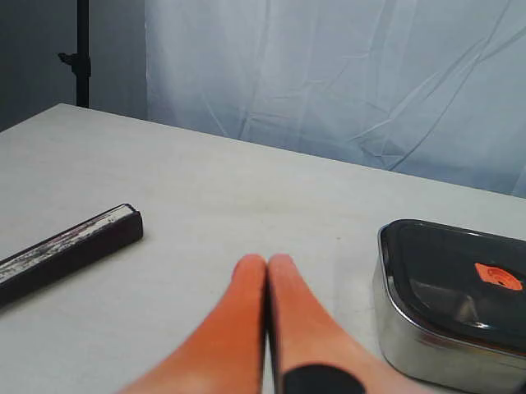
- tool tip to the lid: 0.29 meters
